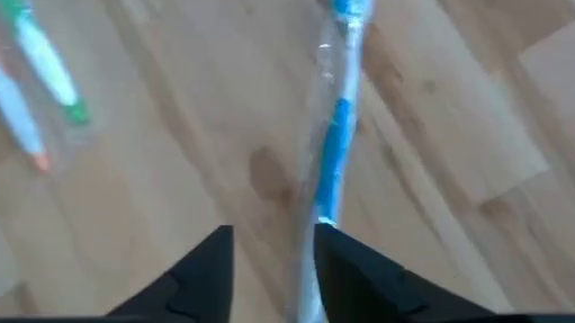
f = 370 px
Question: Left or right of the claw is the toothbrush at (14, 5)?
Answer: left

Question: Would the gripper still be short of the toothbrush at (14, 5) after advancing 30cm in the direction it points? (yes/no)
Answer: no

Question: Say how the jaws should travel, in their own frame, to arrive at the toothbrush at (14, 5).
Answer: left 15.1cm, up 7.5cm, forward 14.5cm

